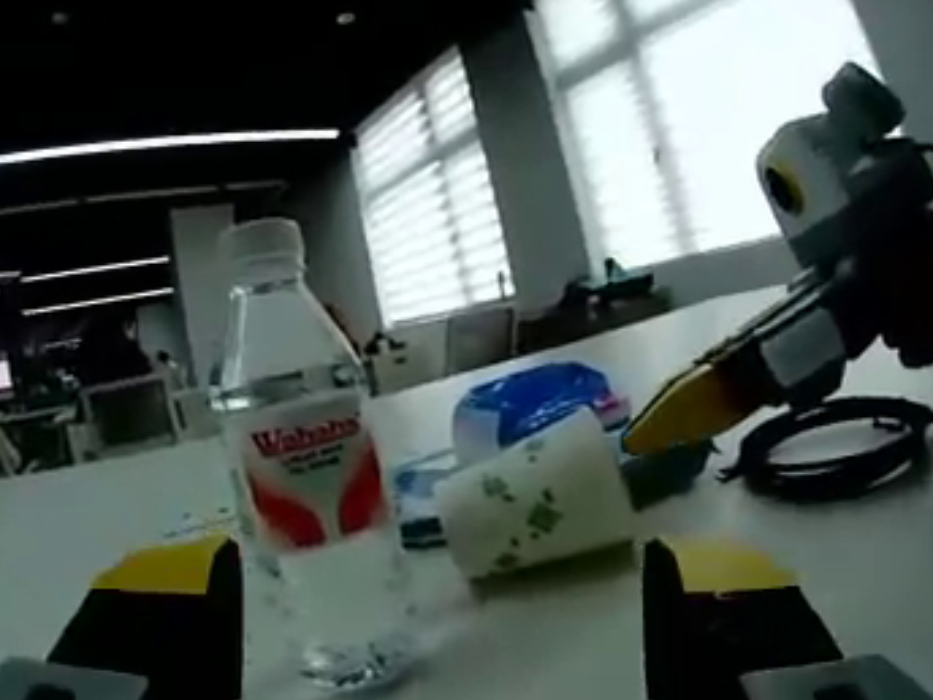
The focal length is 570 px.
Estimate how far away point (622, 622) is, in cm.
18.9
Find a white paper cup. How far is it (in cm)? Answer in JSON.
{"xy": [535, 497], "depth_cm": 25.2}
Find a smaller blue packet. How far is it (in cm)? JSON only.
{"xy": [535, 397], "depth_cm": 50.8}
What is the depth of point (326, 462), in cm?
18.0
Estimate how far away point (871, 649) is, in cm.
11.6
